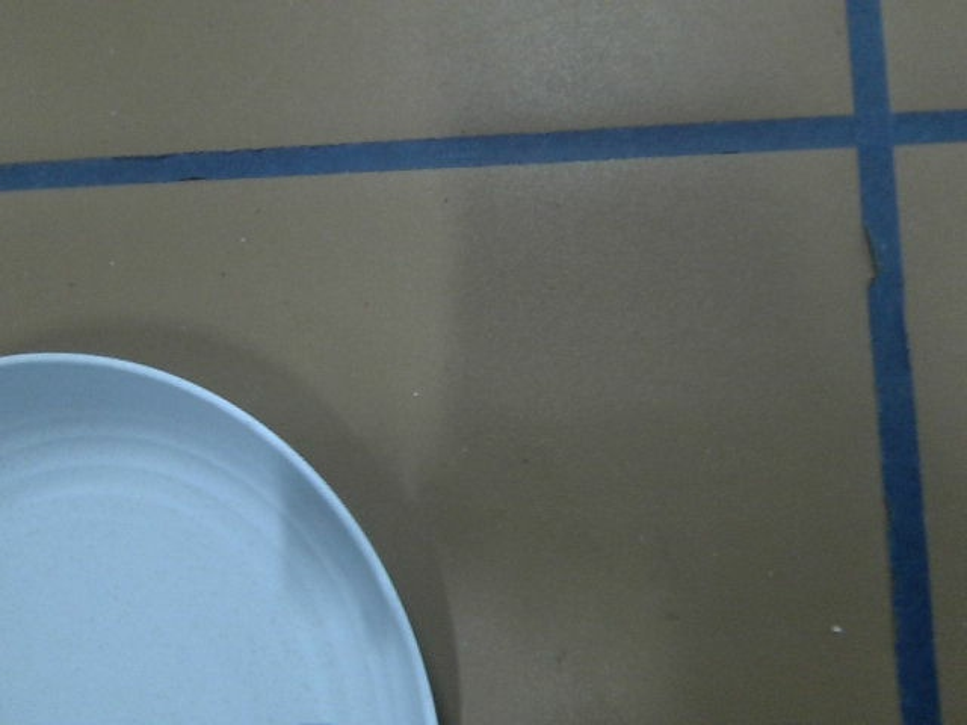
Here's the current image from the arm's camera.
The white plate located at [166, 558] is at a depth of 0.209 m.
